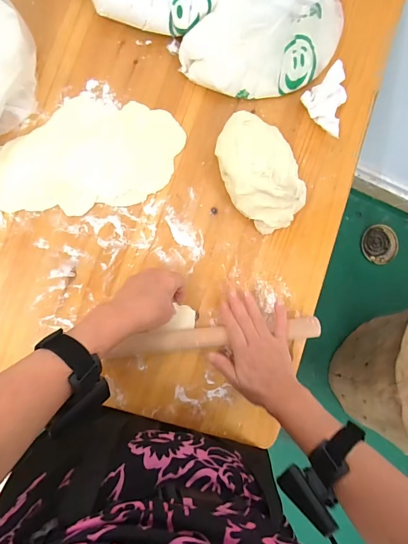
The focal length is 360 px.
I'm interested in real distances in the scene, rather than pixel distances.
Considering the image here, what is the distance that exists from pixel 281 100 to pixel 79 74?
0.281 meters

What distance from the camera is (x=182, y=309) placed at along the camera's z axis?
486mm

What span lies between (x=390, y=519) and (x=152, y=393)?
0.289m

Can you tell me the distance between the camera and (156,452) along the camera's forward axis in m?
0.337

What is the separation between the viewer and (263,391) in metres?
0.436

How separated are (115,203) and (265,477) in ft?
1.513

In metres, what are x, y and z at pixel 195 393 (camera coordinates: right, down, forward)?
(-0.012, 0.165, 0.487)

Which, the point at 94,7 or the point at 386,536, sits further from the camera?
the point at 94,7

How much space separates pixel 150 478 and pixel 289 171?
390mm

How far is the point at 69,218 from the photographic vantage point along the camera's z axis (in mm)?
469

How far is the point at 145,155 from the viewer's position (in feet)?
1.581

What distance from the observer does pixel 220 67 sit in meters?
0.480

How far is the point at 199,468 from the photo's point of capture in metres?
0.329

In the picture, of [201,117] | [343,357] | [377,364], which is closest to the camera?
[201,117]

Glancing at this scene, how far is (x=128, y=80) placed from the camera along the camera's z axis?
490 millimetres

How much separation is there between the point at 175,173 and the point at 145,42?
186mm

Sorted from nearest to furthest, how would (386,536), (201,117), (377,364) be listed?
(386,536) < (201,117) < (377,364)

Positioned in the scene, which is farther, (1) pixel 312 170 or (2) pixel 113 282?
(1) pixel 312 170

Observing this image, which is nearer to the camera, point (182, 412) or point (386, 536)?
point (386, 536)

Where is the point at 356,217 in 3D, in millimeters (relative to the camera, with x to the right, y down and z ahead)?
(543, -196, 1283)

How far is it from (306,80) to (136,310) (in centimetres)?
41.1

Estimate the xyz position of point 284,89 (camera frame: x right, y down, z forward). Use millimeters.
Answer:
(115, -261, 515)

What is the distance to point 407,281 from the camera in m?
1.345
